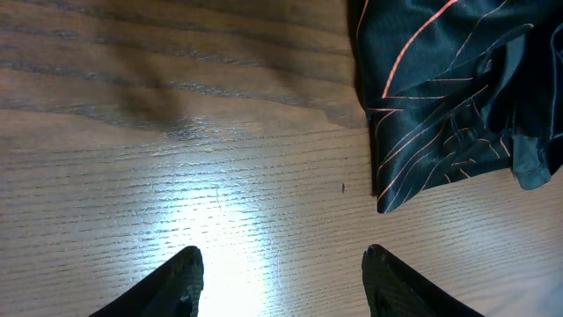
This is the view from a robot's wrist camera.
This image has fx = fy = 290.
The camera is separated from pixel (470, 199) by 8.4 in.
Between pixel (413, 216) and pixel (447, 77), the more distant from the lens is pixel (413, 216).
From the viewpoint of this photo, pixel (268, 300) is 7.1 in away.
